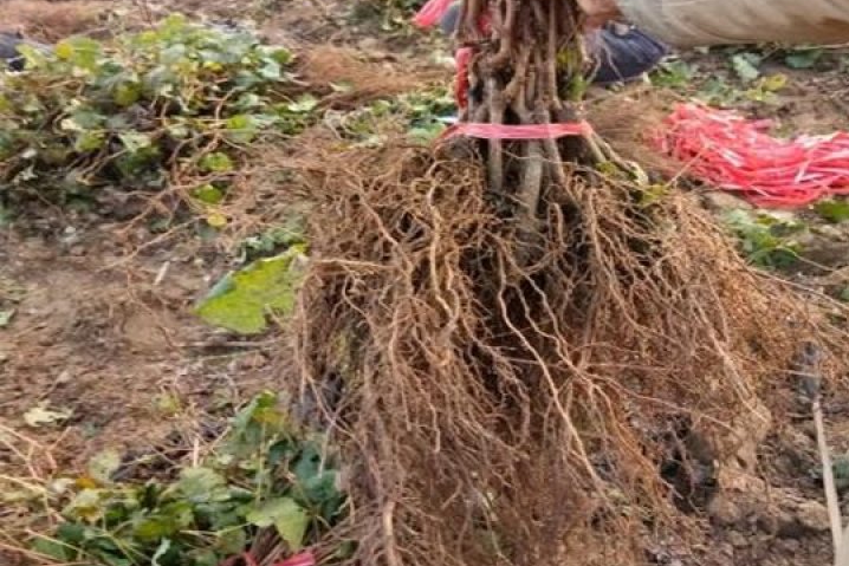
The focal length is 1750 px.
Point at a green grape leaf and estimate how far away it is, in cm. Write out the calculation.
Pixel: (254, 294)
Edges: (207, 323), (300, 265)
Span in pixels = √((300 - 207)² + (323 - 265)²) = 110 px
True span ≈ 12.6 cm
Depth = focal length × true span / span in pixels = 1750 × 12.6 / 110 = 200.5 cm
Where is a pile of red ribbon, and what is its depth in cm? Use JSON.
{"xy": [783, 158], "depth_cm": 294.7}
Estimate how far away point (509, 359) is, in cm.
187.6
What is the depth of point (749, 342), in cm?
201.0
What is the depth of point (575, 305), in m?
1.942
